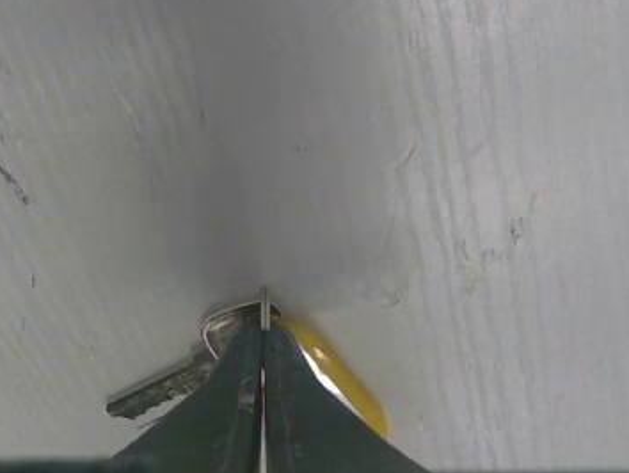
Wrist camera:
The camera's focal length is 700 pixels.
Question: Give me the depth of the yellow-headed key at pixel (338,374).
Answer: 16.3 centimeters.

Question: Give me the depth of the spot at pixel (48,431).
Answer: 17.3 centimeters.

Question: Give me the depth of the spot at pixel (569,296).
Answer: 15.7 centimeters.

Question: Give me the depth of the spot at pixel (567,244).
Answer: 15.1 centimeters.

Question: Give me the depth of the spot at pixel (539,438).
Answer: 17.6 centimeters.

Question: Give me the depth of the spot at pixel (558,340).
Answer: 16.2 centimeters.

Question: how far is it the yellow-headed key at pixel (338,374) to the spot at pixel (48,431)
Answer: 7.7 centimeters.

